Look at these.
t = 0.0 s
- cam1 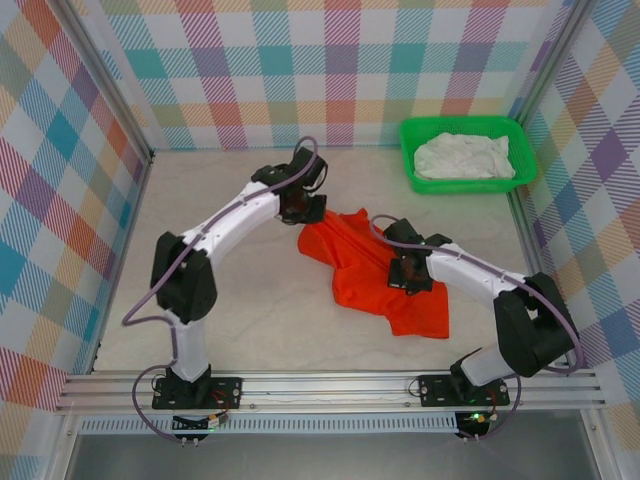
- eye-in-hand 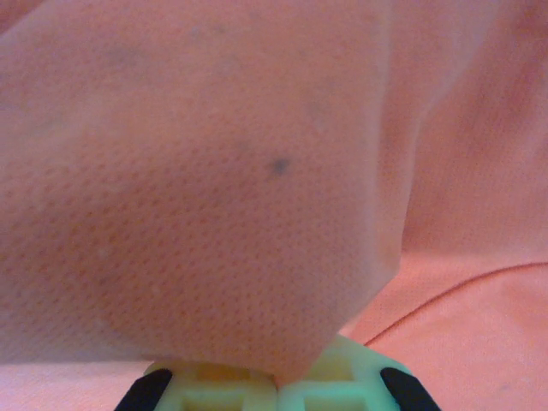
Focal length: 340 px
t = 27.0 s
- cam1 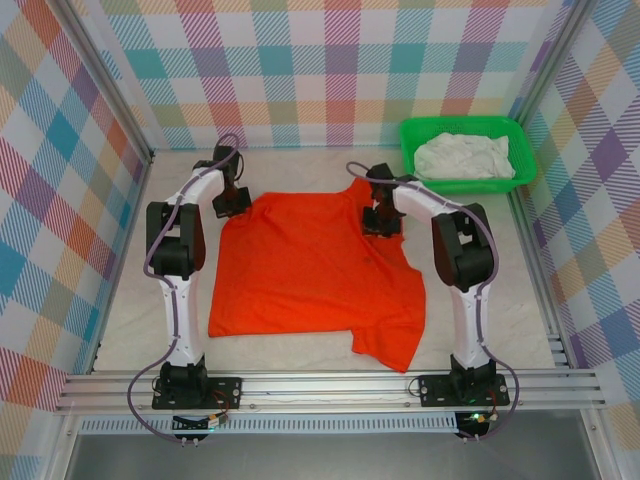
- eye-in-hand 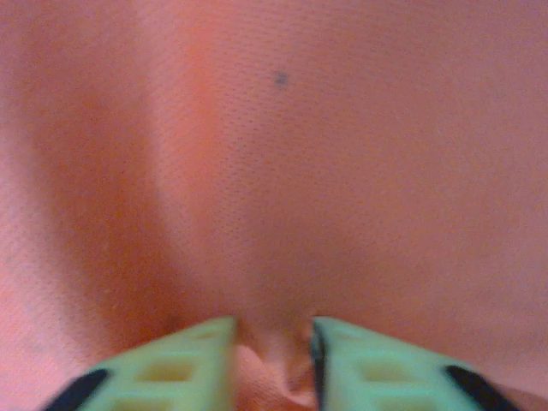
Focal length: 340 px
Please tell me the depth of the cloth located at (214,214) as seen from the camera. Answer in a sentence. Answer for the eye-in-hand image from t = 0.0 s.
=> From the lens, the cloth located at (214,214) is about 0.067 meters away.
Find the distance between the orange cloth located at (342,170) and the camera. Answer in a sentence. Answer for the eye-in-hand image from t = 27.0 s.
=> The orange cloth located at (342,170) sits 0.074 meters from the camera.
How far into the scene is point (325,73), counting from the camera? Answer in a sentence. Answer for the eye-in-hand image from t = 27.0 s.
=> Measured from the camera, point (325,73) is 0.068 meters away.
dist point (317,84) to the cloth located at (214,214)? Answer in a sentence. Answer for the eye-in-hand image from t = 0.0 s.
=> A straight line from point (317,84) to the cloth located at (214,214) would be 0.040 meters long.
